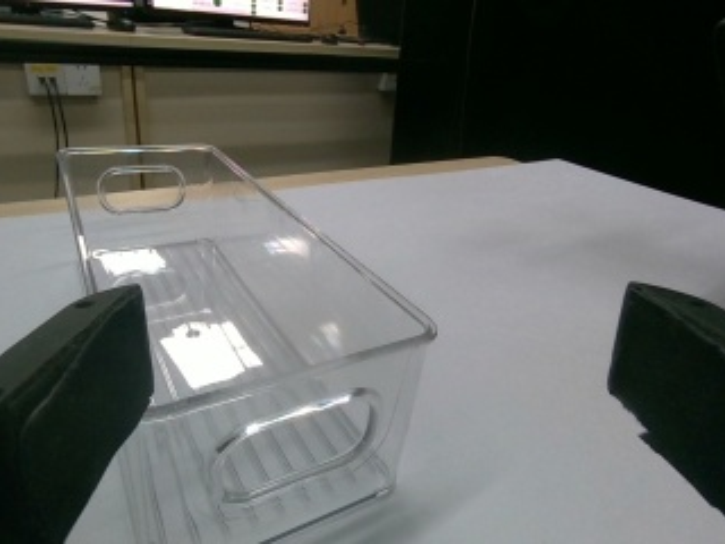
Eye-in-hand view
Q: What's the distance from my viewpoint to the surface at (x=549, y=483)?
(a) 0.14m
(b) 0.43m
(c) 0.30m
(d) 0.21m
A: (d)
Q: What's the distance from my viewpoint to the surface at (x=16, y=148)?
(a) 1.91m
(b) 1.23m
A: (b)
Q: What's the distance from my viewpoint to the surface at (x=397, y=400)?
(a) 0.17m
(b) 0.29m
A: (a)
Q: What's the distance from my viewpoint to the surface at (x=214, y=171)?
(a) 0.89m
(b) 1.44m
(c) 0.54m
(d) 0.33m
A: (d)
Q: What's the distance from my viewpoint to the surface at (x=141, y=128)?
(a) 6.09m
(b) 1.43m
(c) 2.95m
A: (b)
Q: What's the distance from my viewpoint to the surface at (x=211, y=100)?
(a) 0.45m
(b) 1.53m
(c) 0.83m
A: (b)
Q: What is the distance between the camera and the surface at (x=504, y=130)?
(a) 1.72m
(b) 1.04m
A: (a)
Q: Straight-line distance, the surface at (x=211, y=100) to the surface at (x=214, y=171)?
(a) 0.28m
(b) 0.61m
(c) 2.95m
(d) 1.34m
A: (d)
